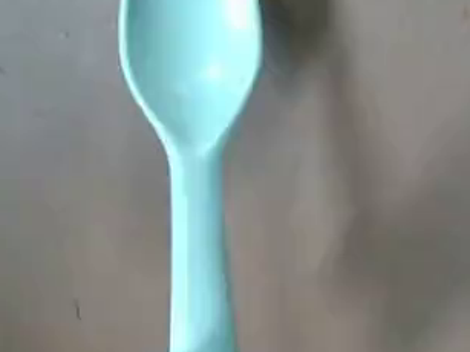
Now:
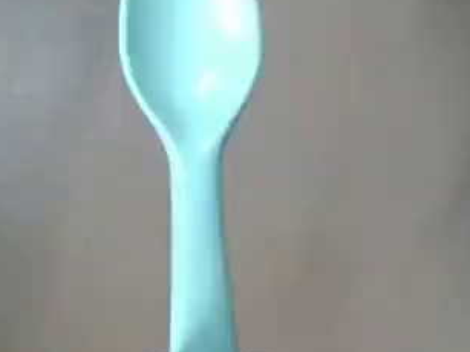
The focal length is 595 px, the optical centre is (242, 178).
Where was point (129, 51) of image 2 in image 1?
moved
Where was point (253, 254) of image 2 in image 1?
[377, 199]
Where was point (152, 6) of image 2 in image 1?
moved
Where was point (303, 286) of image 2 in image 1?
[469, 260]
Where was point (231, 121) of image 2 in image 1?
moved
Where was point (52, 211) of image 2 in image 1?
[38, 118]
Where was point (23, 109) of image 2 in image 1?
out of view
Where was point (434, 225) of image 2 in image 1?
out of view
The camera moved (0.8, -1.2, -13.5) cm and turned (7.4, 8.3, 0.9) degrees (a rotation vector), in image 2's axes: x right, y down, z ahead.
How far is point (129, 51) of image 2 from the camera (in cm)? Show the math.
In image 1: it moved, so can't triangulate
Estimated depth ~ 14.3 cm
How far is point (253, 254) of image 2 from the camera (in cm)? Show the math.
In image 1: (377, 199)
Lens distortion: small
Without the rotation = (377, 199) rotated by (-7.4, -8.3, -0.9) degrees = (291, 274)
Shift in x = 291 - 253 = 38 px
Pixels from centre = 291 - 242 = 49 px
Depth = (focal length * move right - pixels from centre * move ahead) / shift = (595 * 0.8 - 49 * (-13.5)) / 38 = (476 - (-661.5)) / 38 = 1137.5 / 38 = 29.9 cm
